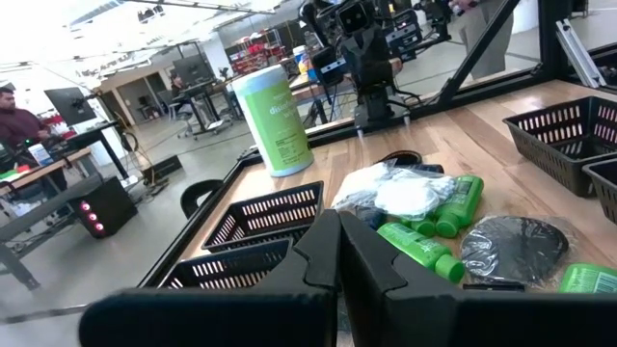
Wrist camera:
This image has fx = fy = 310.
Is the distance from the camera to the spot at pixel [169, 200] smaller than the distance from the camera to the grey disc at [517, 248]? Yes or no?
no
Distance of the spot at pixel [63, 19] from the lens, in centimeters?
412 cm
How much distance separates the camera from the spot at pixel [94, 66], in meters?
4.44 m
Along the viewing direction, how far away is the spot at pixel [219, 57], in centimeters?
467 cm
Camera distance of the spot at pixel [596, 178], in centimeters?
27 cm
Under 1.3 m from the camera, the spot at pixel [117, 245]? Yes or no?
no
